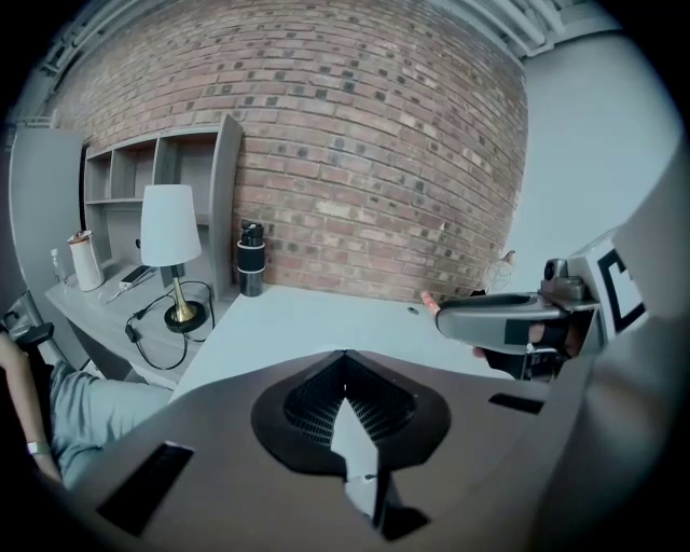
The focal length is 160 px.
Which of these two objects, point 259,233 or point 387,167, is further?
point 387,167

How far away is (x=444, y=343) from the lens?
53.3cm

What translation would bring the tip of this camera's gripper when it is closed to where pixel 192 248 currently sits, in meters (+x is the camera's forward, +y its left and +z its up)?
(0.193, 0.367, 0.115)

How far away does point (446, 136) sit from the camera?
0.473 metres

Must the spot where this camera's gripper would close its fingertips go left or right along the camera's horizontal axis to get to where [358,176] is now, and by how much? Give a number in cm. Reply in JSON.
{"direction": "right", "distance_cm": 4.4}

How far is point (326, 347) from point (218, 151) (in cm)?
61.1

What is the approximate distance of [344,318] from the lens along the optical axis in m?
0.556

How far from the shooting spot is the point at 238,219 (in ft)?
1.709

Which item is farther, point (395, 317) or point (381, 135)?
point (395, 317)

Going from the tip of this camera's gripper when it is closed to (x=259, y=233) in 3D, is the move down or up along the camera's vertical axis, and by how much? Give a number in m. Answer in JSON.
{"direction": "up", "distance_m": 0.180}

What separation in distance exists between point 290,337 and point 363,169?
23.25 inches

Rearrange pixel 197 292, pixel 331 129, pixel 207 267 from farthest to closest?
pixel 207 267 → pixel 197 292 → pixel 331 129

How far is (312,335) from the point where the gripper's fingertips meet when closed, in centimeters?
37.4

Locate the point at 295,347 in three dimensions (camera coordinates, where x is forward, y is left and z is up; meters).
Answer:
(0.395, 0.124, -0.191)

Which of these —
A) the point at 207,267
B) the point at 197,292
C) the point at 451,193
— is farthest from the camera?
the point at 451,193

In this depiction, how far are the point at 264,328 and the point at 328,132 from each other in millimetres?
655

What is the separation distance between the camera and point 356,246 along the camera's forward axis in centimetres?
62.3

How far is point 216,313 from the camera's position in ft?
1.433

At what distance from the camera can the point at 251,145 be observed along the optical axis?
0.422 m

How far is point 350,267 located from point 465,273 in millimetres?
630

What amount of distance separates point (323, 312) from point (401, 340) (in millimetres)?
284

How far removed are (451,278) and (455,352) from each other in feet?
1.301

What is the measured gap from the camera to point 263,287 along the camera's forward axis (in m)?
0.608

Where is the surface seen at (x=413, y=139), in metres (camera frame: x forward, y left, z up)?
(0.476, -0.260, 0.503)

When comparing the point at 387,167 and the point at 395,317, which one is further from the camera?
the point at 395,317

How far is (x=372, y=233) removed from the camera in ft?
1.998

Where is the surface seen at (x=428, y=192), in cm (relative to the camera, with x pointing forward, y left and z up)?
(56.7, -33.8, 32.8)
